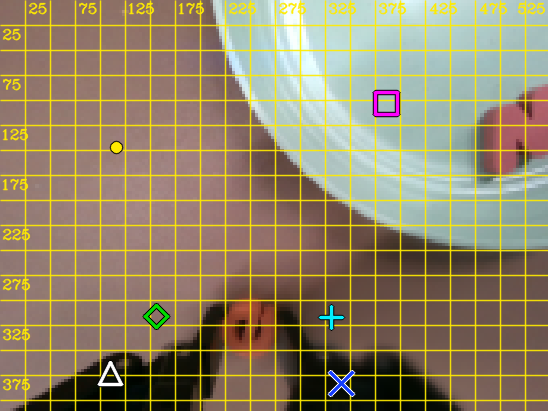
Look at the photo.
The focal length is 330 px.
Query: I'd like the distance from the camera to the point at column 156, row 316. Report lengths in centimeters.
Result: approximately 16.1 cm
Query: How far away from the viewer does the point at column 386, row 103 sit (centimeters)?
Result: approximately 12.9 cm
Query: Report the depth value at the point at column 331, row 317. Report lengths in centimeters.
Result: approximately 15.2 cm
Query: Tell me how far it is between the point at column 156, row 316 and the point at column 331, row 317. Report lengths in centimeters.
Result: approximately 8.5 cm
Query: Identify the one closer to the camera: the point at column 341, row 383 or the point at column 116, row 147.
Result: the point at column 341, row 383
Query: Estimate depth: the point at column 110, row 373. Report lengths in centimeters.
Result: approximately 10.4 cm
